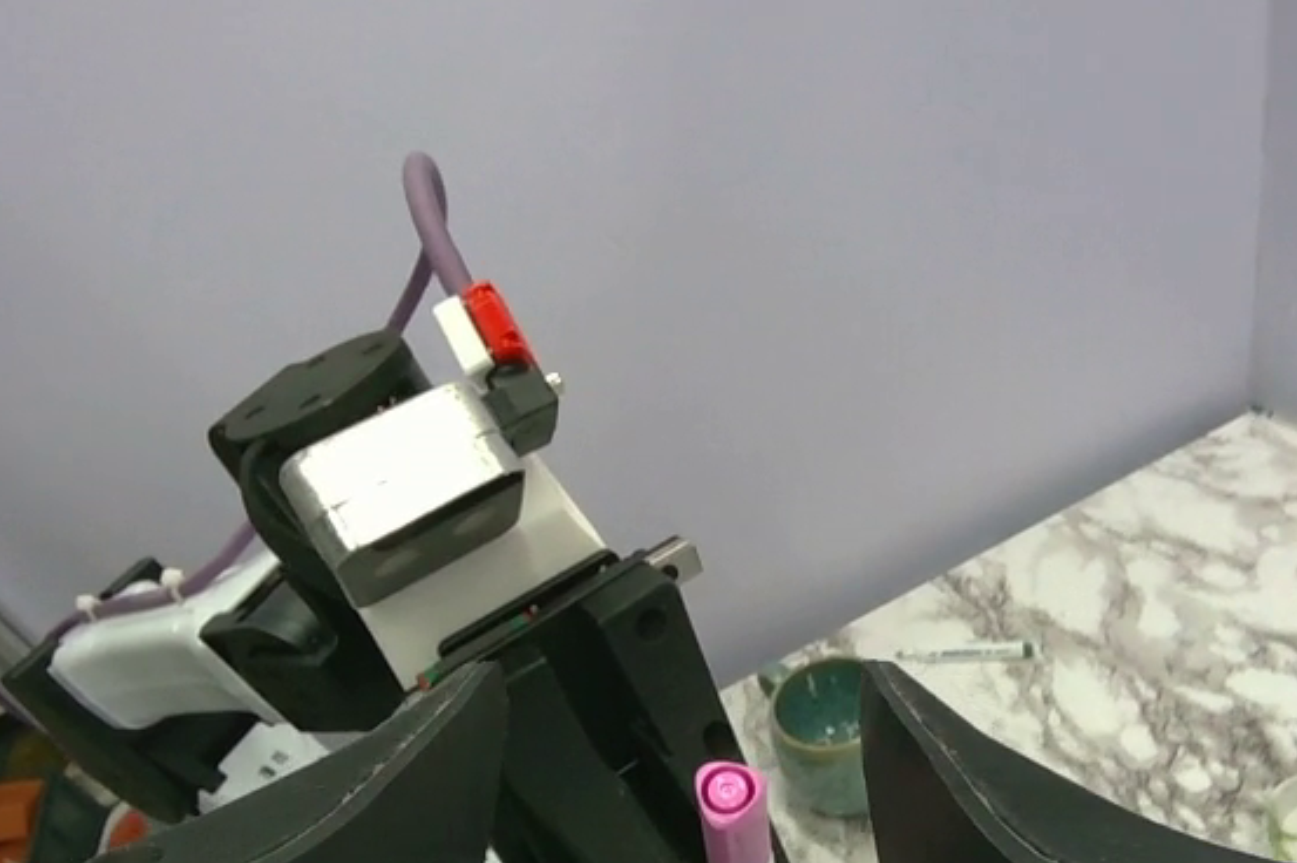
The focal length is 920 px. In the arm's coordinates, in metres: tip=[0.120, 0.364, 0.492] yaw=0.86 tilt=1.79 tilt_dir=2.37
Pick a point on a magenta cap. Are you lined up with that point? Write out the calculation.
Magenta cap: at (728, 789)
Spot straight below the gripper: (717, 773)
Gap right in the image ≈ 0.002 m
Gap up in the image ≈ -0.004 m
Image right, in the arm's axes = (cos(yaw), sin(yaw)) = (cos(0.86), sin(0.86)) = (0.652, 0.758)
Image up, in the arm's axes = (-sin(yaw), cos(yaw)) = (-0.758, 0.652)
Move = gap right × image right + gap up × image up = 0.002 × (0.652, 0.758) + (-0.004) × (-0.758, 0.652) = (0.004, -0.001) m
New position = tip + move = (0.120, 0.364) + (0.004, -0.001) = (0.124, 0.363) m
Length of the move = √(0.004² + (-0.001)²) = 0.004 m
Lined up (within 0.02 m)? 0.004 < 0.02, so yes
